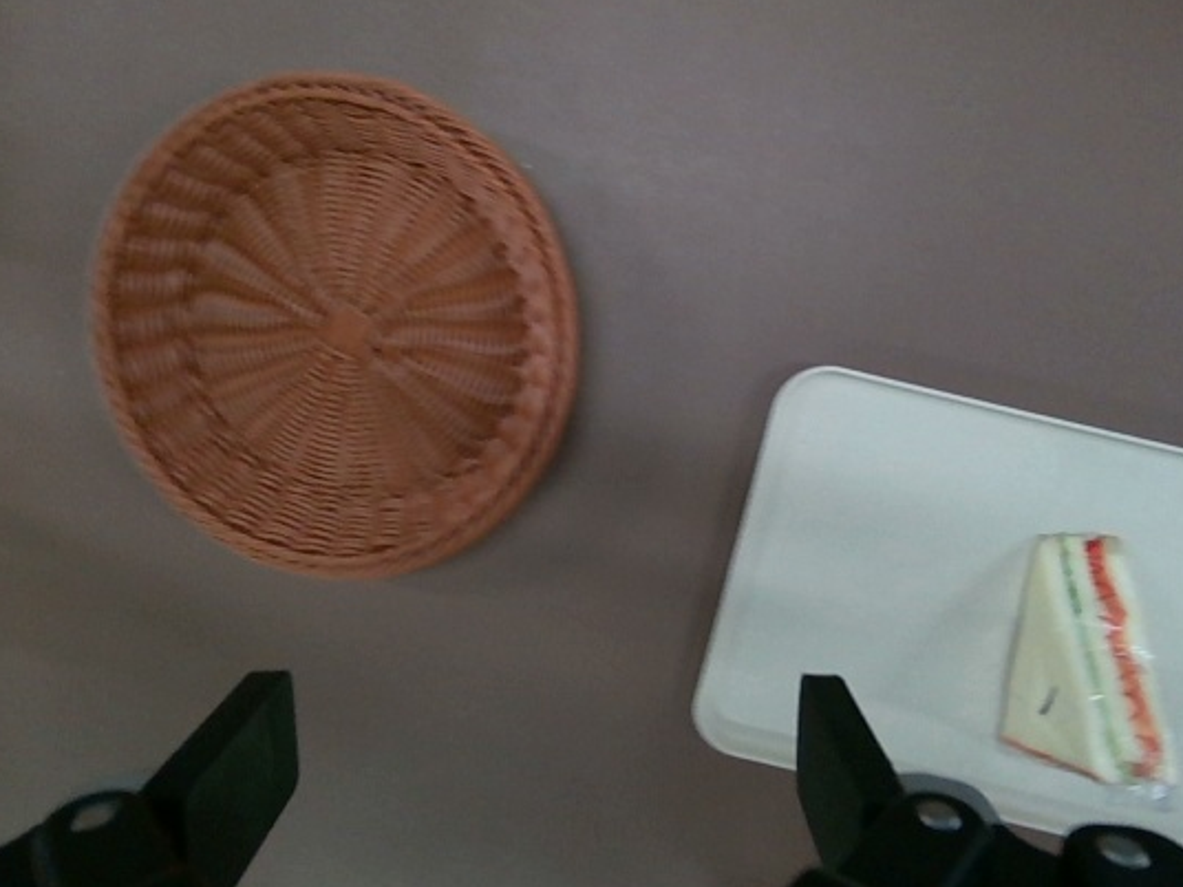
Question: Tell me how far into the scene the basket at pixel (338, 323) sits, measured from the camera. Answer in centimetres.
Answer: 53.7 centimetres

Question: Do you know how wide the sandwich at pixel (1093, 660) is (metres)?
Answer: 0.081 metres

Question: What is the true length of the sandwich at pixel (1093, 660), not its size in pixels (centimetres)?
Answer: 13.6 centimetres

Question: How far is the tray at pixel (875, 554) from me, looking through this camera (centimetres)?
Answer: 54.3 centimetres

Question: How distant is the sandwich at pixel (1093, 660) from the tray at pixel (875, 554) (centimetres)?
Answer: 13.4 centimetres

